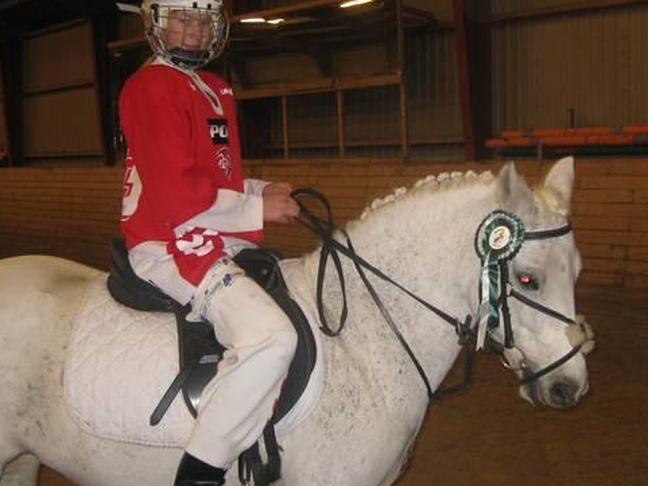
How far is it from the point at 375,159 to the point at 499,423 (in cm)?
755

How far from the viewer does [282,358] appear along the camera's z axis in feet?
7.37

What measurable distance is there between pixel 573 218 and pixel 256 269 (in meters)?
6.29

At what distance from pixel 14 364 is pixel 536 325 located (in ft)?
6.08

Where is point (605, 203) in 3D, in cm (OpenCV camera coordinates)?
(312, -43, 797)

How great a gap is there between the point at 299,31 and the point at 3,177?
824 centimetres

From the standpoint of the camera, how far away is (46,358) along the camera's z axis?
2698mm

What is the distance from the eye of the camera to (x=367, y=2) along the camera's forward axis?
1182cm

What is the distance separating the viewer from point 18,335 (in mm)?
2757

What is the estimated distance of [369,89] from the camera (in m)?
13.5

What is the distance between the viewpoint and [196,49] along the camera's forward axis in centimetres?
264

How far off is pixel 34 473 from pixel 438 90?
10.6 m

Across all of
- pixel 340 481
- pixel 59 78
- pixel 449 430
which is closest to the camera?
pixel 340 481

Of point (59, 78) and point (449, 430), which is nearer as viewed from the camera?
point (449, 430)

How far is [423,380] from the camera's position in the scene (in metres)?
2.49

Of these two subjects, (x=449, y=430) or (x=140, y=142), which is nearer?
(x=140, y=142)

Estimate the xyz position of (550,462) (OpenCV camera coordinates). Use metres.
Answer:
(1.47, 1.43, 4.71)

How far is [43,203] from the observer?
15.7m

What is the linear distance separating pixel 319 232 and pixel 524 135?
866 cm

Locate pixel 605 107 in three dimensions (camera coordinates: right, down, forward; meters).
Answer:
(4.15, -2.01, 10.59)

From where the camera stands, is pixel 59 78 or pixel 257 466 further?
pixel 59 78

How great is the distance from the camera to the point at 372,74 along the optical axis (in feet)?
41.3

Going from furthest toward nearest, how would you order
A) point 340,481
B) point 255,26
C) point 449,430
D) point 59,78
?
point 59,78
point 255,26
point 449,430
point 340,481
